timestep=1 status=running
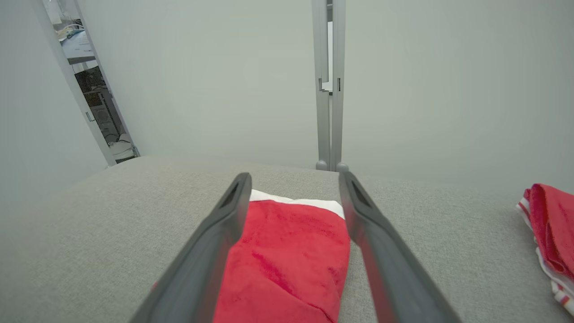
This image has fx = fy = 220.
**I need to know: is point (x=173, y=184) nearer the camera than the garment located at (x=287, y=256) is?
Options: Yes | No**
No

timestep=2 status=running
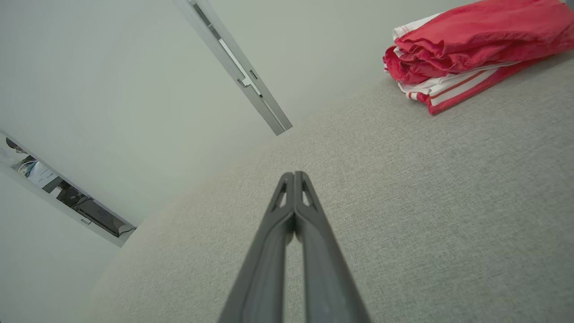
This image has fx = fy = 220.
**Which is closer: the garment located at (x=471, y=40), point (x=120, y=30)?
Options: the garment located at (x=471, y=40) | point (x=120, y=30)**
the garment located at (x=471, y=40)

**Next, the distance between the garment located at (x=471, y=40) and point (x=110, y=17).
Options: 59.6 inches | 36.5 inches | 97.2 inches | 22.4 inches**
36.5 inches

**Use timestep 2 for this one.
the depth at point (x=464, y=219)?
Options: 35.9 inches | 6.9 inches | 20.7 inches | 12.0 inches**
6.9 inches

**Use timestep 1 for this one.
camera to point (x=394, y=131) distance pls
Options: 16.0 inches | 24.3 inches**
24.3 inches

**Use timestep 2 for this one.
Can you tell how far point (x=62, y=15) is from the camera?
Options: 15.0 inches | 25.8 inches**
25.8 inches

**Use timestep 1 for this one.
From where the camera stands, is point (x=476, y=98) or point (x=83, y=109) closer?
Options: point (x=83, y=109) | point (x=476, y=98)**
point (x=476, y=98)

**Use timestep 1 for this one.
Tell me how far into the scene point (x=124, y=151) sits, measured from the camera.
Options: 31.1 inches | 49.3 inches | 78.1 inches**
49.3 inches

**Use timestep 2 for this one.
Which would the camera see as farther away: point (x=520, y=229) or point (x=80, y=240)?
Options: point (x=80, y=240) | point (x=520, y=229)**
point (x=80, y=240)

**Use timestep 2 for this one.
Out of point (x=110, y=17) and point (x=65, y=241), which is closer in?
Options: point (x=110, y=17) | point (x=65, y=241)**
point (x=110, y=17)

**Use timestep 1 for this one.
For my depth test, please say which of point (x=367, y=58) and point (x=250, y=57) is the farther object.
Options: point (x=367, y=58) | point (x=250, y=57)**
point (x=250, y=57)

